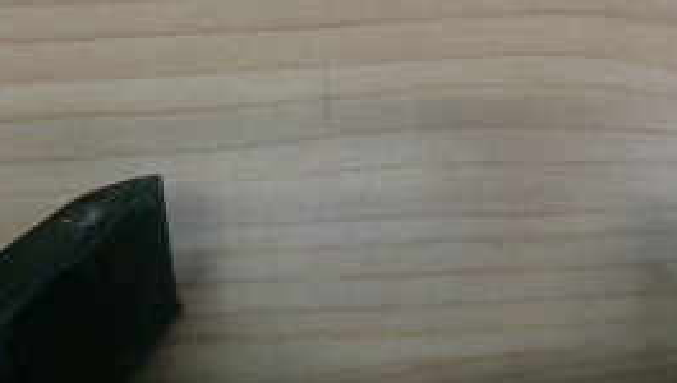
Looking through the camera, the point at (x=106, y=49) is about 4.8 in away.
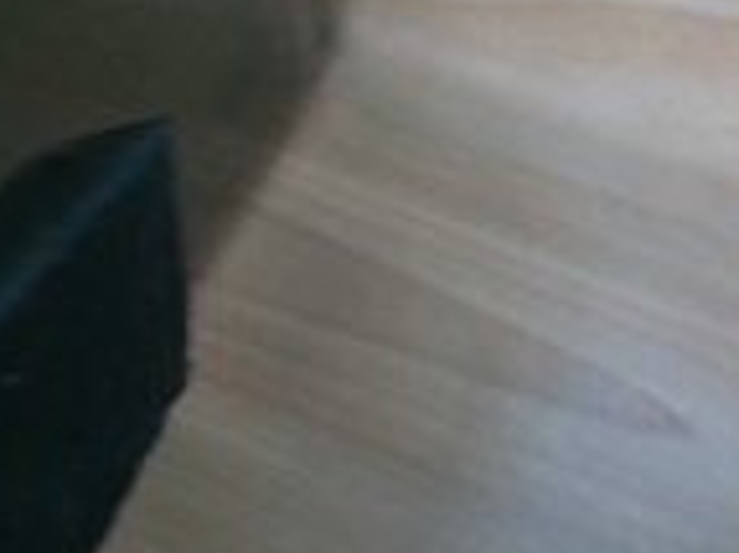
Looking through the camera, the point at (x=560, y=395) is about 5.7 in away.
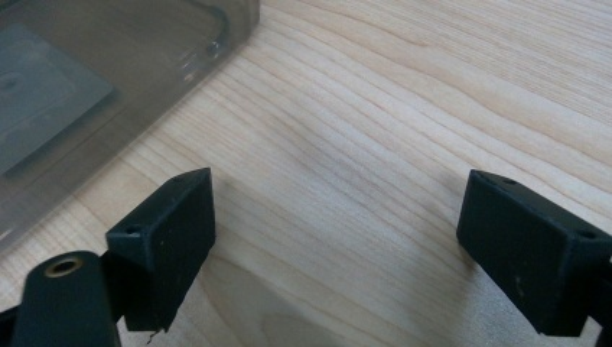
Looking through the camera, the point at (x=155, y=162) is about 4.5 in away.
